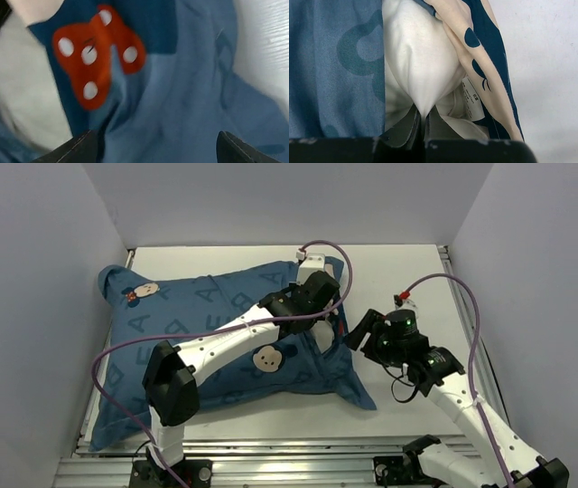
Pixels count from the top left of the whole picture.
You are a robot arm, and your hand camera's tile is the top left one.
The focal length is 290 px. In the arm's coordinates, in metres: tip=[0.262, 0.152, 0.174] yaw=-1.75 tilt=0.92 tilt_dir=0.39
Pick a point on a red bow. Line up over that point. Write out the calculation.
Red bow: pixel (99, 54)
Going straight down, the gripper lands at: (246, 98)
Gap right in the image ≈ -0.036 m
Gap up in the image ≈ 0.041 m
Image right, in the arm's axes = (cos(yaw), sin(yaw)) = (cos(-1.75), sin(-1.75)) = (-0.178, -0.984)
Image up, in the arm's axes = (-sin(yaw), cos(yaw)) = (0.984, -0.178)
Move = gap right × image right + gap up × image up = -0.036 × (-0.178, -0.984) + 0.041 × (0.984, -0.178) = (0.047, 0.028) m
Target = tip + move = (0.262, 0.152) + (0.047, 0.028) = (0.309, 0.180) m
Length of the move = √(0.047² + 0.028²) = 0.055 m
Already lined up (within 0.02 m)? 0.055 ≥ 0.02, so no
